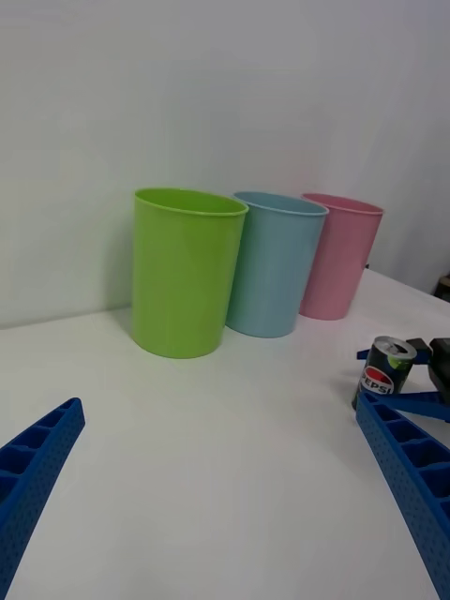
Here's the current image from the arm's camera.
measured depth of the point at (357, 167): 85 centimeters
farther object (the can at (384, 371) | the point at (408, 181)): the point at (408, 181)
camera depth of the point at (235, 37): 54 centimeters
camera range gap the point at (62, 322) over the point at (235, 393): 9 centimeters
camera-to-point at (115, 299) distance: 63 centimeters
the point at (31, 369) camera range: 46 centimeters
